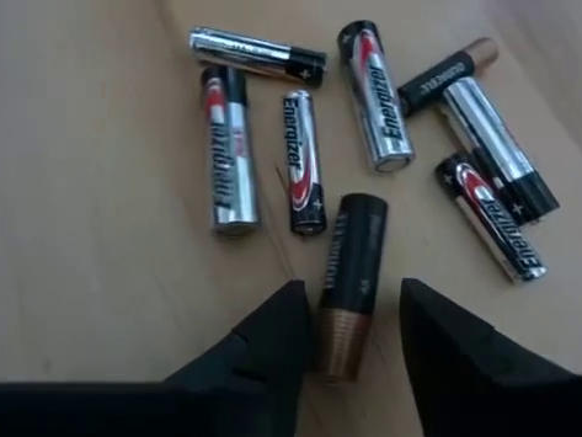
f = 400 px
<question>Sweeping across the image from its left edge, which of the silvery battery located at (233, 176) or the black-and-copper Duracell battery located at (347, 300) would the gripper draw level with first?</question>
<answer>the silvery battery</answer>
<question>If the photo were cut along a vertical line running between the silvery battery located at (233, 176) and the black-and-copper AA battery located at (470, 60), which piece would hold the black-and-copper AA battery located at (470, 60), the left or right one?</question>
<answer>right</answer>
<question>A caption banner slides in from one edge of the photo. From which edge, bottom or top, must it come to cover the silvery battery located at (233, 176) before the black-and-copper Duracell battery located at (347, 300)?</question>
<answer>top</answer>
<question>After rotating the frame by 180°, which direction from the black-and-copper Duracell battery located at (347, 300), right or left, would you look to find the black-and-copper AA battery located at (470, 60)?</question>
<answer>left</answer>
